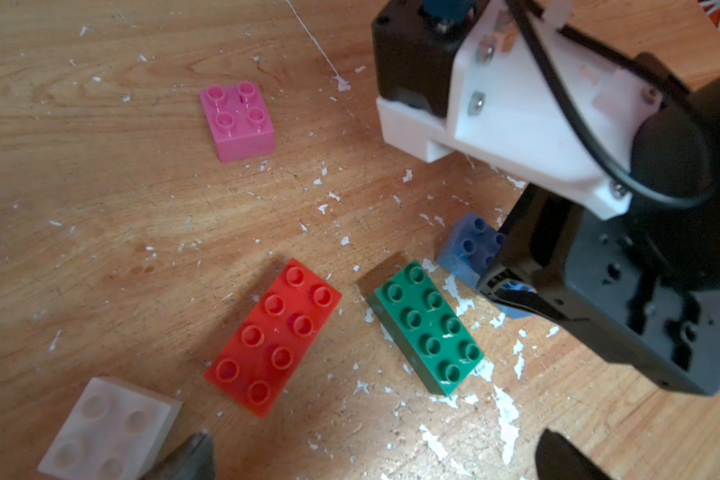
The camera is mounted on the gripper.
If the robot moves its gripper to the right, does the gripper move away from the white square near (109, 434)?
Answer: yes
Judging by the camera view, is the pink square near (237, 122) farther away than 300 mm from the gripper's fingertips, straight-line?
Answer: no
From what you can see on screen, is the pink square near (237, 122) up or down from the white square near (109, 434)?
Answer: up
